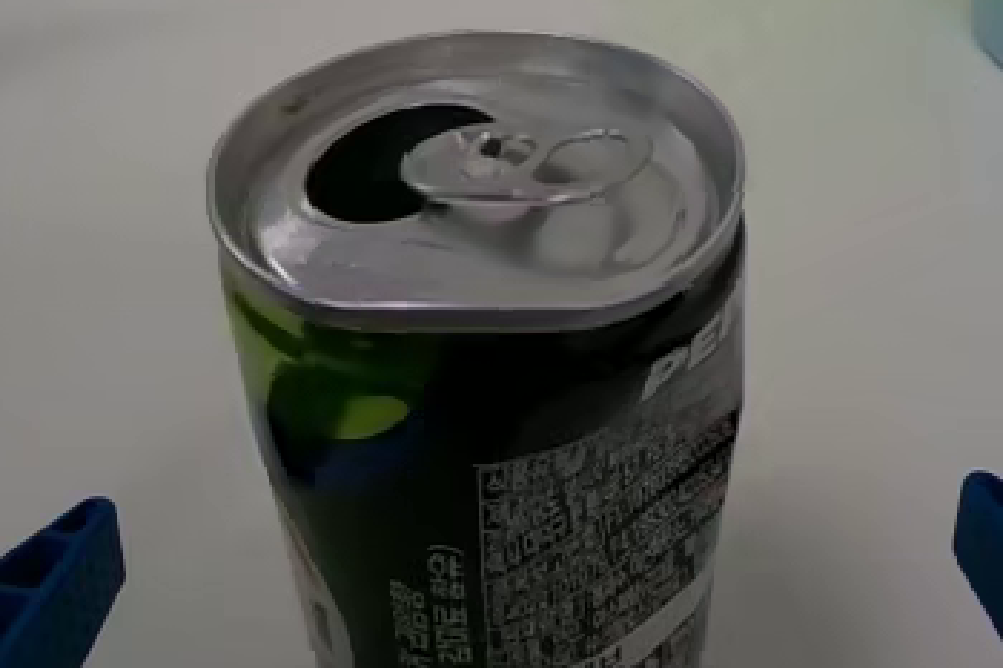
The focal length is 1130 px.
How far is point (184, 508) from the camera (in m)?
0.20
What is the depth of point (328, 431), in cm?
9.8
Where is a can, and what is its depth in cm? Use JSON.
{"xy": [505, 620], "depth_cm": 11.0}
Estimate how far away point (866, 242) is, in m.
0.26
